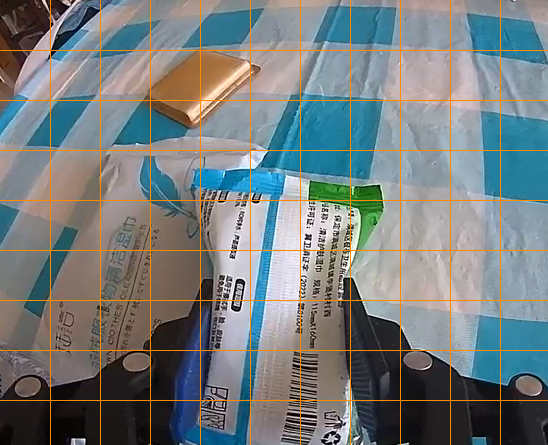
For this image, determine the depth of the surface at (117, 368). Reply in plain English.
Around 0.076 meters.
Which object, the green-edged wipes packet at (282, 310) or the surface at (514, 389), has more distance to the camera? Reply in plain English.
I'd go with the green-edged wipes packet at (282, 310).
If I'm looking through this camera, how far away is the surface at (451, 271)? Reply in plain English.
Estimated at 0.141 meters.
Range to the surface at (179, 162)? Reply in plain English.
Somewhere near 0.174 meters.
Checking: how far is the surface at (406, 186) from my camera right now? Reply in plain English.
0.166 meters.
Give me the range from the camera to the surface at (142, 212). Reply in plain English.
Estimated at 0.163 meters.
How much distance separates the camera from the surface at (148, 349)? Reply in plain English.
0.087 meters, roughly.
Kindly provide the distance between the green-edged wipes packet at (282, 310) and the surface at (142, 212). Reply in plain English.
Best guess: 0.086 meters.
